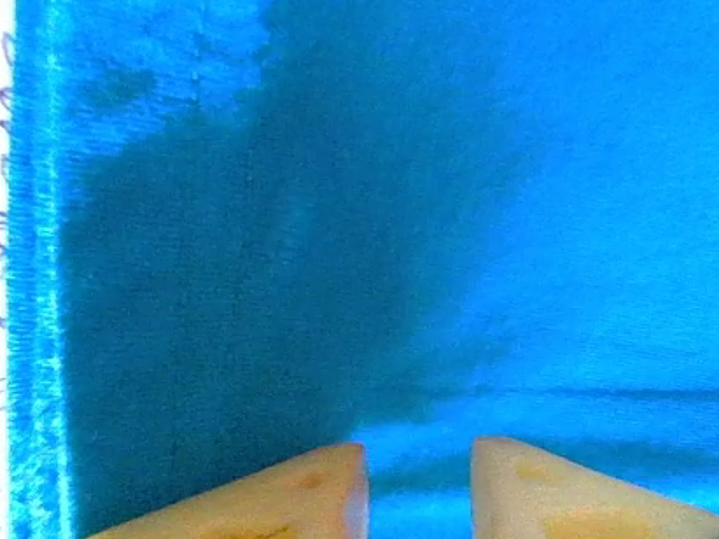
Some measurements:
What is the depth value of the surface at (x=485, y=363) in mm? Leave out the unit. -> 96
Give me the depth of the surface at (x=347, y=93). Measure in mm. Leave out the unit. -> 77
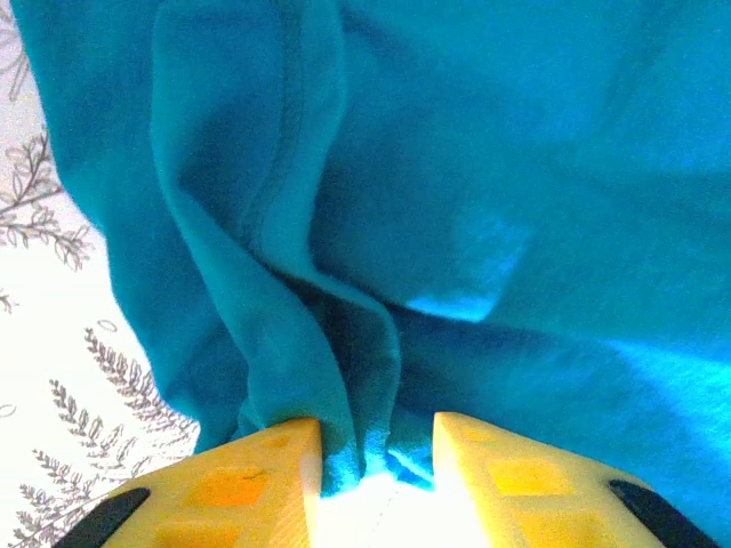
What is the depth value of the surface at (x=350, y=290) in mm? Leave out the unit. -> 98
Give me the depth of the surface at (x=436, y=272). Measure in mm. Leave out the unit. -> 103
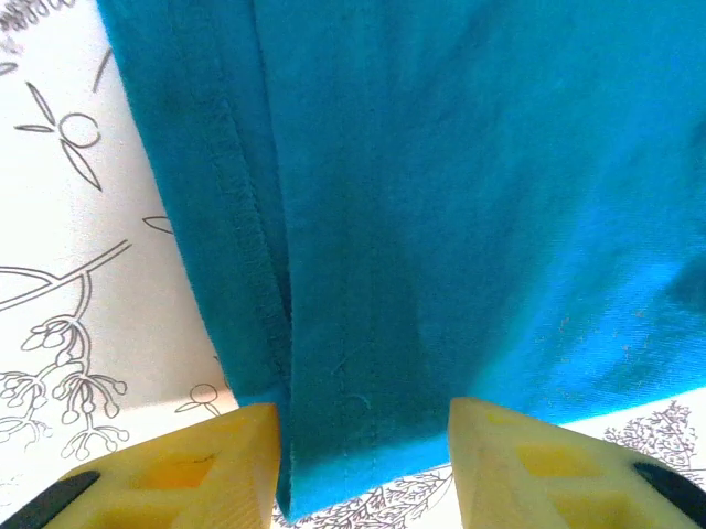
What is the depth value of the surface at (x=355, y=462) in mm? Leave out the unit. -> 109
Give me the depth of the surface at (x=648, y=42). Measure in mm. Leave out the unit. -> 97
